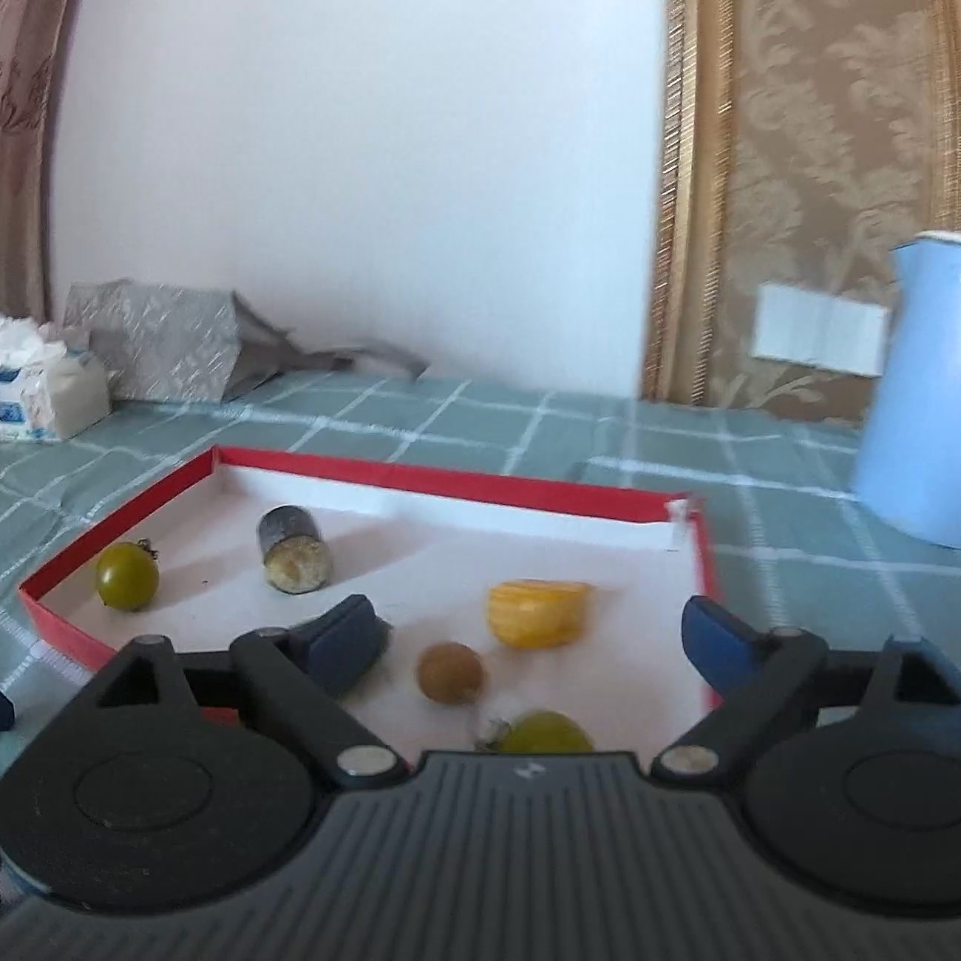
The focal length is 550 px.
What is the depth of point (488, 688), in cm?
21.3
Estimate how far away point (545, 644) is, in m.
0.230
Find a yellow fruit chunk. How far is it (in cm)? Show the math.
Location: (526, 612)
Endpoints: (486, 612), (586, 616)
Apparent size = √((586 − 486)² + (616 − 612)²) = 100 px
True size ≈ 4.4 cm
Distance = focal length × true size ÷ apparent size = 550 × 4.4 ÷ 100 = 24.2 cm
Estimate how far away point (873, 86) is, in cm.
45.2
